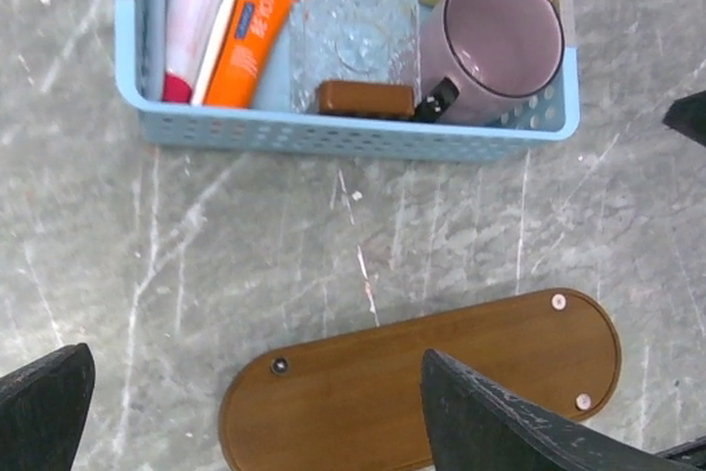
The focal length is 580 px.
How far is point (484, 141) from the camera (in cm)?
38.3
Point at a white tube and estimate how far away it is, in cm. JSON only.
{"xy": [198, 4], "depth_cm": 39.1}
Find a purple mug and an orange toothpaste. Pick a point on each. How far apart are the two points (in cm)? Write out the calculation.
Purple mug: at (492, 37), depth: about 37.5 cm
Orange toothpaste: at (249, 49), depth: about 38.8 cm
Difference across the image: about 16.1 cm
Depth difference = 38.8 - 37.5 = 1.3 cm
Distance = sqrt(difference across the image^2 + depth difference^2) = sqrt(16.1^2 + 1.3^2) = 16.2 cm
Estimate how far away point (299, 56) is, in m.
0.41
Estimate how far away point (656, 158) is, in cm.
49.1
